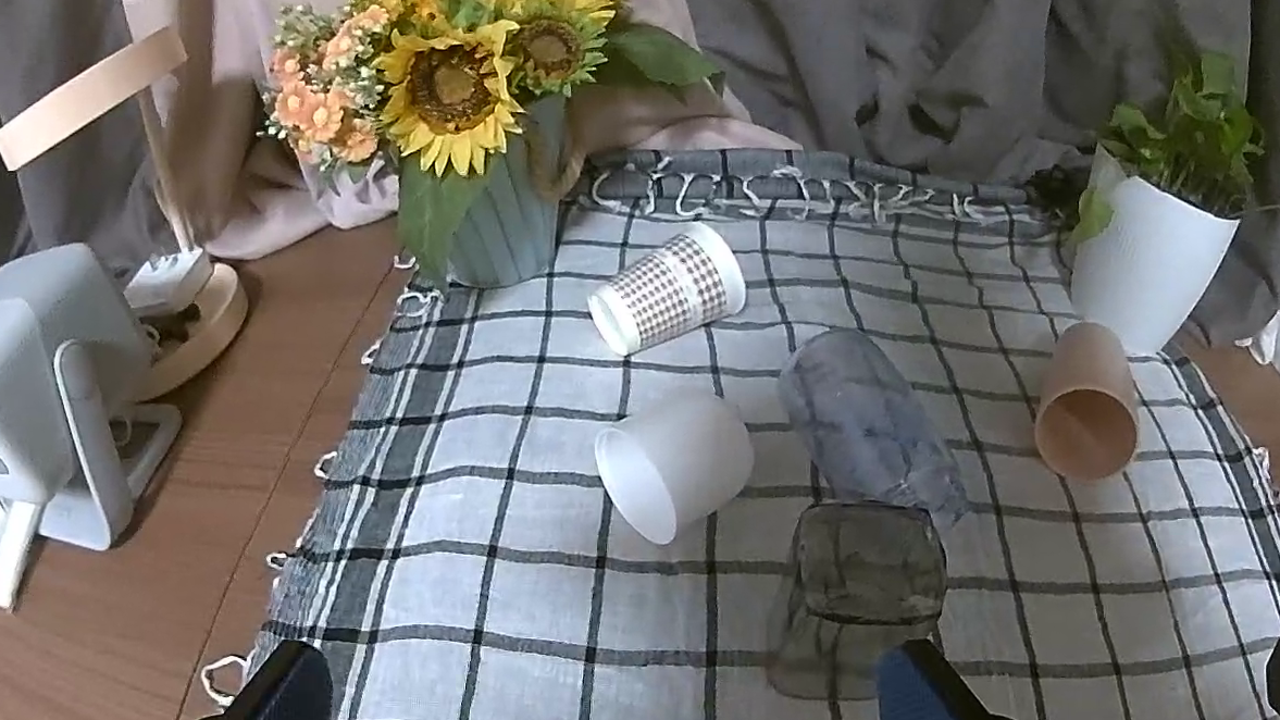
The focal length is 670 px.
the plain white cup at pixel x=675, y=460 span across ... 0.08 m.
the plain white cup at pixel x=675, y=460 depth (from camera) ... 0.33 m.
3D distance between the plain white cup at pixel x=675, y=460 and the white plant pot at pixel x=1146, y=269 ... 0.42 m.
